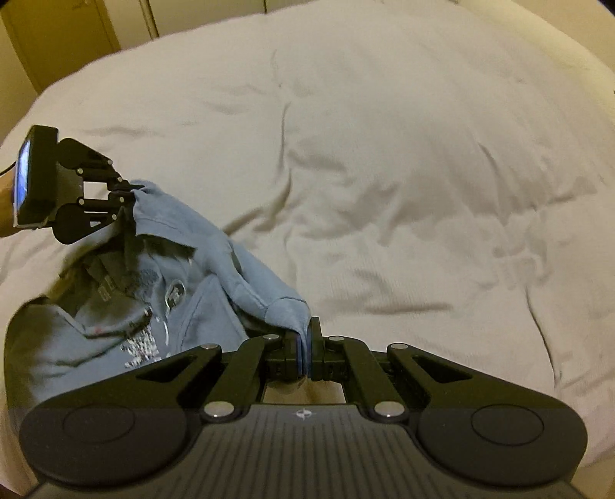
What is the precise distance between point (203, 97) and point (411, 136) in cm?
31.7

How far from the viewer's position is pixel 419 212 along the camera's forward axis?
261 mm

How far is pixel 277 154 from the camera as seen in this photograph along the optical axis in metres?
0.303

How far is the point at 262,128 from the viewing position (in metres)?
0.325

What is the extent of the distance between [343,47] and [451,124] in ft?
0.732

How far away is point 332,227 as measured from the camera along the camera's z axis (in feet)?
0.866

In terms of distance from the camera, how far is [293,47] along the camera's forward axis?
1.372ft

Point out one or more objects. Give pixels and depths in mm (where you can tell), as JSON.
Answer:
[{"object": "blue shirt", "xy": [215, 261]}, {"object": "bed", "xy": [384, 153], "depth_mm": 281}, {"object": "round emblem", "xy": [175, 293]}]

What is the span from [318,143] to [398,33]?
0.258 m

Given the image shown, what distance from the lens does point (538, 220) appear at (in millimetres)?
246

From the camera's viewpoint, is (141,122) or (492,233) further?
(141,122)

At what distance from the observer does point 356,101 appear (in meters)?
0.302

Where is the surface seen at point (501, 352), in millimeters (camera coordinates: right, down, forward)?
(157, 76, 189)

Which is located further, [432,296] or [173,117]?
[173,117]

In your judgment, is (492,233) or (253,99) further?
(253,99)

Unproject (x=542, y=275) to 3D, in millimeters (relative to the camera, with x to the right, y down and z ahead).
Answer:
(235, 15, 219)

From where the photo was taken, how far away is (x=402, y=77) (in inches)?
11.54

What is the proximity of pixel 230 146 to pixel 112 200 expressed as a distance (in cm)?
15.3
